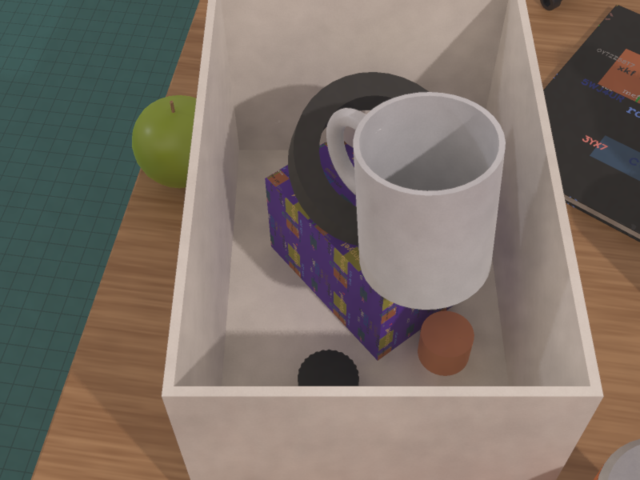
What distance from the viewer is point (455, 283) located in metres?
0.476

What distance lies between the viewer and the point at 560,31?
2.608 ft

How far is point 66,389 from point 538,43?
49.2cm

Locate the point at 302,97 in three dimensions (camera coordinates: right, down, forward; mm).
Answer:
(-13, -106, 664)

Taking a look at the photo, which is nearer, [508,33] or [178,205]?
[508,33]

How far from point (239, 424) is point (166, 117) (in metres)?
0.292

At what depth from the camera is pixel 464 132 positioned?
0.478 metres

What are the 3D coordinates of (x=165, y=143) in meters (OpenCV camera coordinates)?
(-0.112, -0.070, 0.644)

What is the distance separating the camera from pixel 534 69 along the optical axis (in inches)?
20.70

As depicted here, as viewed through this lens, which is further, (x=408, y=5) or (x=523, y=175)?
(x=408, y=5)

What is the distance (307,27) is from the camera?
2.000 feet

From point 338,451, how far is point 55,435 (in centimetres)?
21.6

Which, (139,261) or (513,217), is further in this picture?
(139,261)

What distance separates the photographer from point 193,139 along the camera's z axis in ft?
1.626

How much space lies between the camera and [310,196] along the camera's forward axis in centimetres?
53.1

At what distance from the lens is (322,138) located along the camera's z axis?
2.301 ft

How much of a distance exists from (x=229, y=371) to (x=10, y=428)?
782 mm
